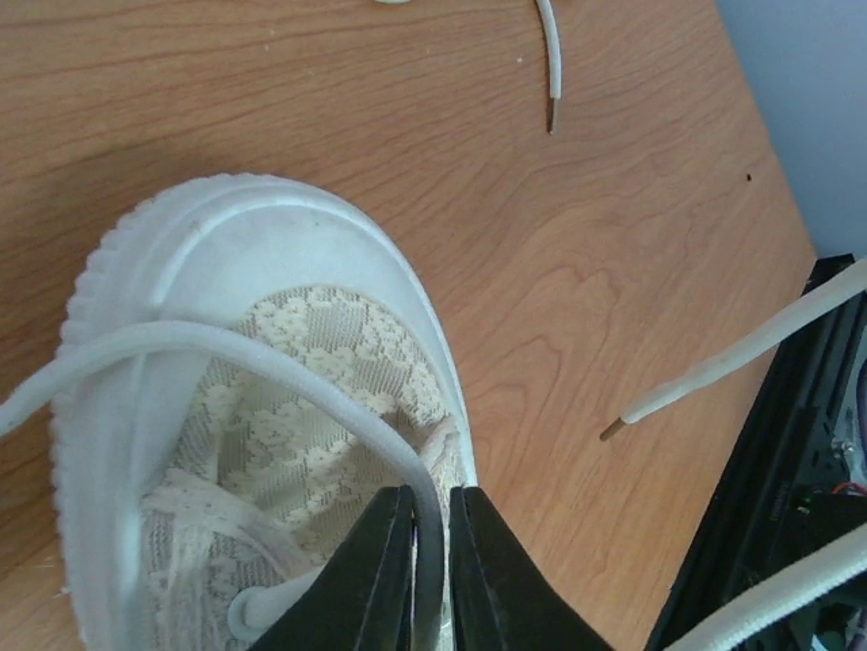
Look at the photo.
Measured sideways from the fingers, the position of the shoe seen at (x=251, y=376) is 3.7cm to the left.
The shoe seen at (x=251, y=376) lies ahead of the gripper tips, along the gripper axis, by 2.1cm.
